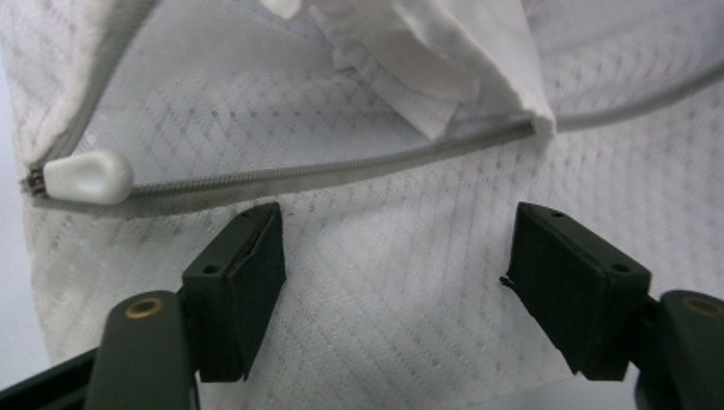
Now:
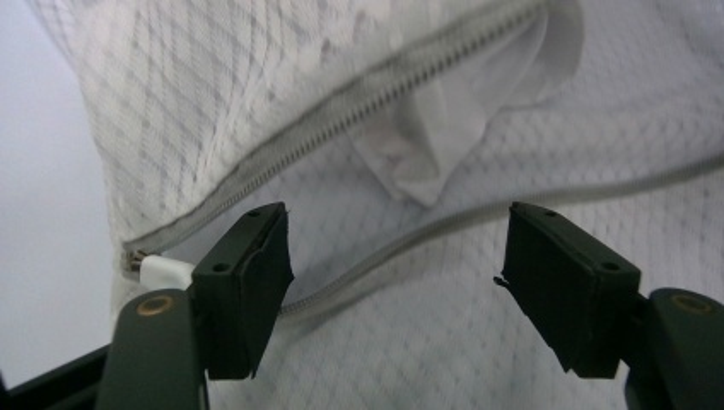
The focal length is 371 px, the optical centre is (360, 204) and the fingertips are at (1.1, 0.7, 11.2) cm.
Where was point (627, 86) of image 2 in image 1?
[617, 5]
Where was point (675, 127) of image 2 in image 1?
[650, 53]
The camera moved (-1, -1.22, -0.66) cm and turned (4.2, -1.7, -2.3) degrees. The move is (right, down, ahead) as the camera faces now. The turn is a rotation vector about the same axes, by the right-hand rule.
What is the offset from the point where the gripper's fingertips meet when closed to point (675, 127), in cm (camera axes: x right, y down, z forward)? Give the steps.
Same point in image 1: (650, 53)
Lens distortion: small
Without the rotation = (650, 53) rotated by (-4.2, 1.7, 2.3) degrees = (666, 92)
Parallax in y = 92 - 127 = -35 px
Pixels from centre = 92 - 204 = -112 px
Depth = (focal length × move down - pixels from centre × move ahead) / parallax = (371 × (-1.22) - (-112) × (-0.66)) / (-35) = (-452.62 - 73.92) / (-35) = -526.54 / (-35) = 15.0 cm
Right of the camera ≈ 12.9 cm
Down from the camera ≈ -3.2 cm
Offset = (right, down, depth) - fingertips = (12.9, -3.2, 15.0) - (1.1, 0.7, 11.2) = (11.8, -3.9, 3.8) cm
Between the fingers? no
